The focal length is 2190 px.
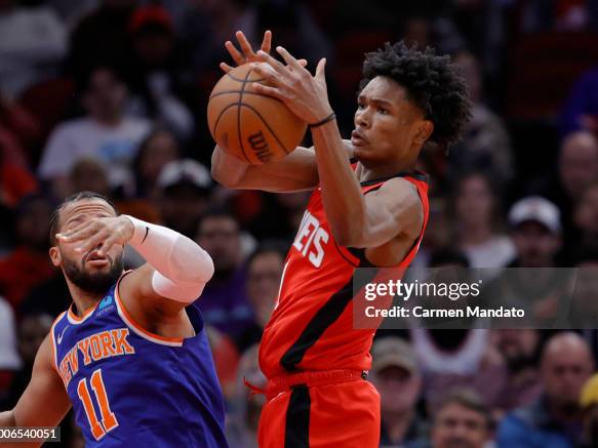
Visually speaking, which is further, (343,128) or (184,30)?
(184,30)

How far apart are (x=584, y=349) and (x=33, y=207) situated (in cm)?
474

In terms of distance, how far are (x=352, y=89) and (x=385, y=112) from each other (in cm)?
1097

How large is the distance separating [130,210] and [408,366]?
331 cm

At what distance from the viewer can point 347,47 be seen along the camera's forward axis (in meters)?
21.1

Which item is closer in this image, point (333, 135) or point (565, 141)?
point (333, 135)

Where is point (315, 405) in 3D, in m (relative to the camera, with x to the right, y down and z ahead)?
(0.07, 0.76, 9.12)

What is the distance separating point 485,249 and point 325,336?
8077 millimetres

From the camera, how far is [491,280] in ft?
50.1

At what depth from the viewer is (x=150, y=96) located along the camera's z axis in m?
19.8

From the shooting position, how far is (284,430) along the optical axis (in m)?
9.17

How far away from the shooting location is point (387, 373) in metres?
14.1

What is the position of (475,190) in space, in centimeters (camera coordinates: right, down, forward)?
(140, -27, 1737)

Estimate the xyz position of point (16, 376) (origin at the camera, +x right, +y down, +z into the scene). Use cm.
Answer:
(-186, 101, 1447)

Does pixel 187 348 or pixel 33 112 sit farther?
pixel 33 112

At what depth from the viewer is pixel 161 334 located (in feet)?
29.9

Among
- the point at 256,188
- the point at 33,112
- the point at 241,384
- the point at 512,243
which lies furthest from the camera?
the point at 33,112

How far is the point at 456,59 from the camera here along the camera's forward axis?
19210 millimetres

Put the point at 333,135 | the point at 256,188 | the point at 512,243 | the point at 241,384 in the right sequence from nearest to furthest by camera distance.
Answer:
the point at 333,135 < the point at 256,188 < the point at 241,384 < the point at 512,243

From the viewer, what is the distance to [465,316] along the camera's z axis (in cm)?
1489

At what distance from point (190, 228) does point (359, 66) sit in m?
4.27

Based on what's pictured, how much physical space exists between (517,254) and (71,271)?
7.44 meters

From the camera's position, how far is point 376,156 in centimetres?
915
